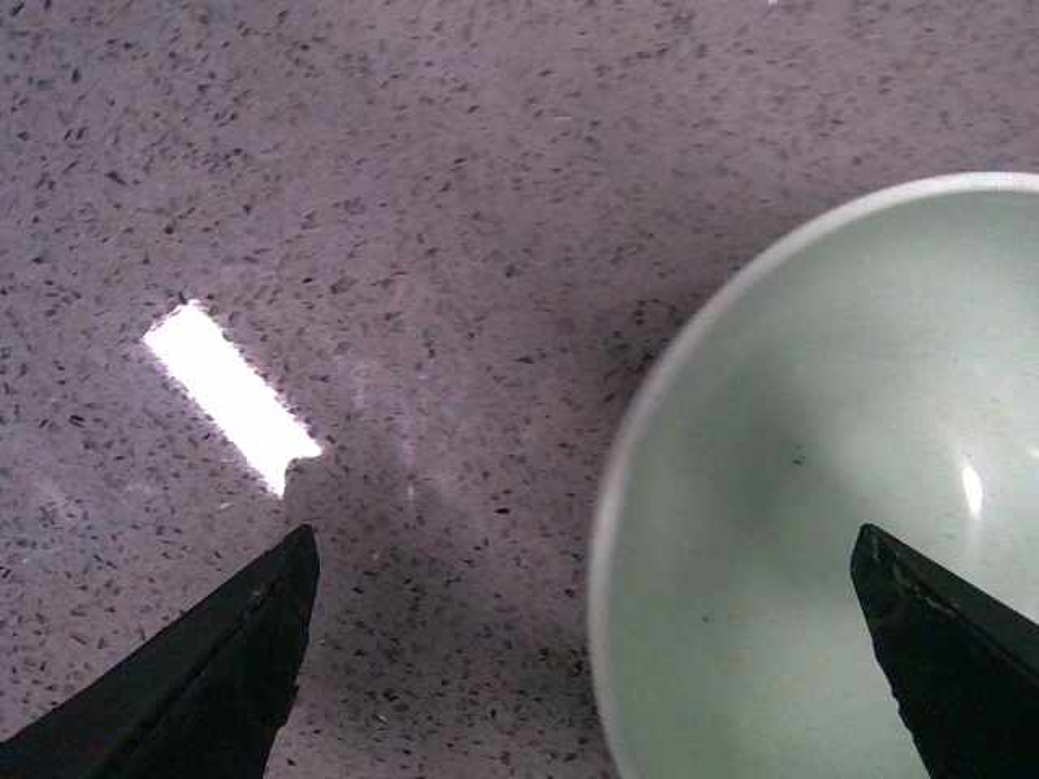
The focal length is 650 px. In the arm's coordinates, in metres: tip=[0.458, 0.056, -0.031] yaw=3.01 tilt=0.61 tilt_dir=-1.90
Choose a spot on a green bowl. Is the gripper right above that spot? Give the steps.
Green bowl: pixel (853, 385)
Going straight down, the gripper lands at: (571, 542)
Offset right in the image ≈ 0.070 m
Offset up in the image ≈ 0.029 m
Image right, in the arm's axes = (cos(yaw), sin(yaw)) = (cos(3.01), sin(3.01)) = (-0.991, 0.131)
Image up, in the arm's axes = (-sin(yaw), cos(yaw)) = (-0.131, -0.991)
Move = offset right × image right + offset up × image up = 0.070 × (-0.991, 0.131) + 0.029 × (-0.131, -0.991) = (-0.073, -0.020) m
Target = tip + move = (0.458, 0.056) + (-0.073, -0.020) = (0.385, 0.036) m
Distance to move = √((-0.073)² + (-0.020)²) = 0.076 m
Lined up (within 0.02 m)? 0.076 ≥ 0.02, so no
